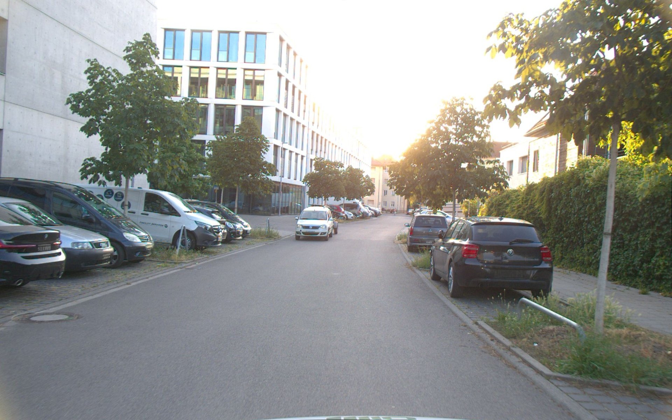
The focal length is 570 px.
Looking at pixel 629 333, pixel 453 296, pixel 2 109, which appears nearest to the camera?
pixel 629 333

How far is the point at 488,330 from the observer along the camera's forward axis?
7.39m

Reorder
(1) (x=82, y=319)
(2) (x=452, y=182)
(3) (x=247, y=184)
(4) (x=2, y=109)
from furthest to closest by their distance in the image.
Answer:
(3) (x=247, y=184) > (4) (x=2, y=109) > (2) (x=452, y=182) > (1) (x=82, y=319)

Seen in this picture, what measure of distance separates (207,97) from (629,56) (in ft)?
172

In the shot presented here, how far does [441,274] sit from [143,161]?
804 centimetres

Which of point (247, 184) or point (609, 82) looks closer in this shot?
point (609, 82)

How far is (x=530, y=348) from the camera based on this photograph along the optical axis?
20.6 ft

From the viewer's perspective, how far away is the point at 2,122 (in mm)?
18817

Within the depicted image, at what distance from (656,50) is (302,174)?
63203 millimetres

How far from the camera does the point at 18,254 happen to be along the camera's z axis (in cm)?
800

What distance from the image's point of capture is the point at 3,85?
18734 millimetres

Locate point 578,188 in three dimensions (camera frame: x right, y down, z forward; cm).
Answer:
(643, -47, 1534)

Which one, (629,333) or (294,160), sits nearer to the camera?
(629,333)

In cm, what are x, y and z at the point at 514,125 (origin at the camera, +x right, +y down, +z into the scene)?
(230, -104, 754)

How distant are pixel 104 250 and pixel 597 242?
12014 millimetres

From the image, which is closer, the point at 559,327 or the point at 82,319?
the point at 559,327

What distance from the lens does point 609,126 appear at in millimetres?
6358

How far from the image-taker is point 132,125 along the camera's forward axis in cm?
1496

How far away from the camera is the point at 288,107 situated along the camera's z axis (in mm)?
60095

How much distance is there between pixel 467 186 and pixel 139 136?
906cm

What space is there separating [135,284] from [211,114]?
4572 cm

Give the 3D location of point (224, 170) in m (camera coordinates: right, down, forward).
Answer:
(-6.13, -1.78, 29.68)

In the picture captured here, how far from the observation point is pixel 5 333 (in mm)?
6859
